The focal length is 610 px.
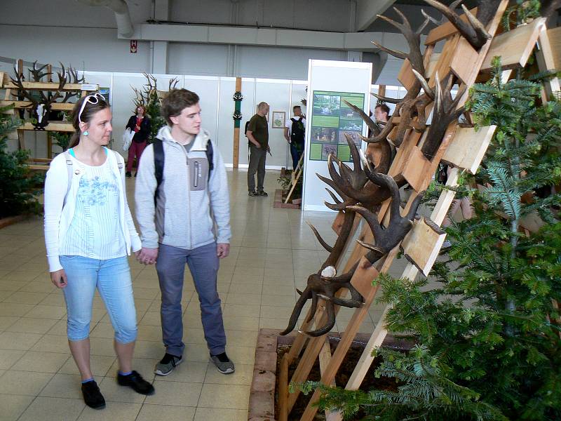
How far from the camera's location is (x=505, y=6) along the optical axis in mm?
2209

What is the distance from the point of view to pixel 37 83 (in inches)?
422

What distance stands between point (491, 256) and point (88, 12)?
66.3ft

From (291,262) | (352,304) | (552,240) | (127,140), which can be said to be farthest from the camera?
(127,140)

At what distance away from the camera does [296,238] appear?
8125mm

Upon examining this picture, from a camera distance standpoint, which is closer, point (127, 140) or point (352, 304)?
point (352, 304)

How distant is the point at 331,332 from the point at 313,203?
6.95 m

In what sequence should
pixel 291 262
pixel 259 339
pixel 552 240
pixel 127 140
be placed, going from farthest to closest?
pixel 127 140, pixel 291 262, pixel 259 339, pixel 552 240

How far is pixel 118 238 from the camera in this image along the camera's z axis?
3.15 meters

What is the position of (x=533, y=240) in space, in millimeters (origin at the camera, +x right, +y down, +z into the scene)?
(917, 108, 2215)

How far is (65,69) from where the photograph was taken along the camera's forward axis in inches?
752

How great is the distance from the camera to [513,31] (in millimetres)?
2150

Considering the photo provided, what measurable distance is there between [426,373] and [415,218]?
0.67 meters

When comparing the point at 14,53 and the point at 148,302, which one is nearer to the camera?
the point at 148,302

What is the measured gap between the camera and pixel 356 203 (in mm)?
2797

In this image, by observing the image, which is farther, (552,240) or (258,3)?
(258,3)

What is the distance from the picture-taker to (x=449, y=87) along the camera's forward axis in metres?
2.44

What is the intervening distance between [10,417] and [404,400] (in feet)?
6.92

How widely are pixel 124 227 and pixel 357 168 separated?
4.13 feet

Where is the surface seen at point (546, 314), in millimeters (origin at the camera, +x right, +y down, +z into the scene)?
(964, 377, 2213)

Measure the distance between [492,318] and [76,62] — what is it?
20.4m

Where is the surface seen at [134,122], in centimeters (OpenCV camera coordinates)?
(-351, -211, 1466)

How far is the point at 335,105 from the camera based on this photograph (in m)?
10.6
